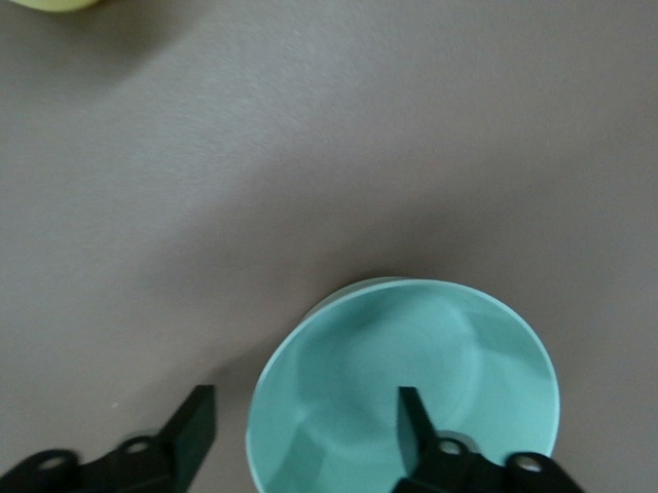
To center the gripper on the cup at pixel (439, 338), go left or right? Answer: right
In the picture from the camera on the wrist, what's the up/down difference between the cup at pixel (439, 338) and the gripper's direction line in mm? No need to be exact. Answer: 20 up
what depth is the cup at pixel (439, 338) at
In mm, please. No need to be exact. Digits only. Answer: 184
